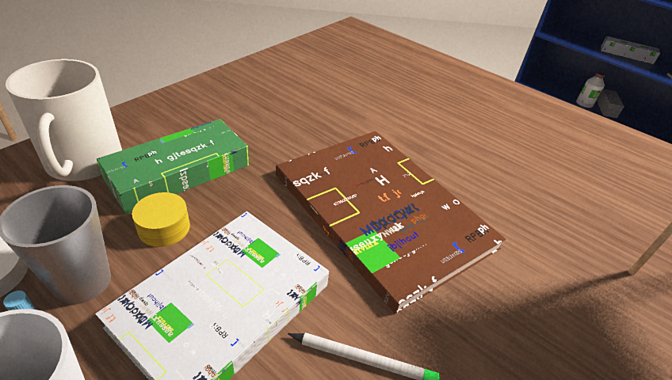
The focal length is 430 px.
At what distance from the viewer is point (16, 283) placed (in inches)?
16.10

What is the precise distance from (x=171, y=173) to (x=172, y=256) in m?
0.100

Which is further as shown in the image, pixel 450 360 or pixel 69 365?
pixel 450 360

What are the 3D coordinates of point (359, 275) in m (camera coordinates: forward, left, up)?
(0.455, -0.025, -0.089)

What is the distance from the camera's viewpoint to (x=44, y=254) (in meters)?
0.340

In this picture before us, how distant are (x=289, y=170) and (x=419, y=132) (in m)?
0.230

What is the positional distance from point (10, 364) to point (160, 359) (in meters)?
0.097

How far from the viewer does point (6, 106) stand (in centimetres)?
211.3

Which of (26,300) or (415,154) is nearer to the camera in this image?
(26,300)

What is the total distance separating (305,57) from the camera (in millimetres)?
814

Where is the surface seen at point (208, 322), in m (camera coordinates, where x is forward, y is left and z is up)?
(0.373, 0.109, -0.114)

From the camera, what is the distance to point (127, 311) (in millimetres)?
374

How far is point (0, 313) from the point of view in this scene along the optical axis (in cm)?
26.9

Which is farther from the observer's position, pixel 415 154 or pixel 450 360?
pixel 415 154

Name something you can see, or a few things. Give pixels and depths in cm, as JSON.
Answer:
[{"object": "mug", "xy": [65, 116], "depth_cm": 46.4}, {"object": "pen", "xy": [365, 357], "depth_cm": 37.8}, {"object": "cylinder", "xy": [161, 219], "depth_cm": 44.9}, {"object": "box", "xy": [173, 162], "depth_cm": 51.0}]

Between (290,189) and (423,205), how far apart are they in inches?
6.41

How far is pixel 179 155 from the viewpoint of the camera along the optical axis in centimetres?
52.1

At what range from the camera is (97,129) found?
1.634 feet
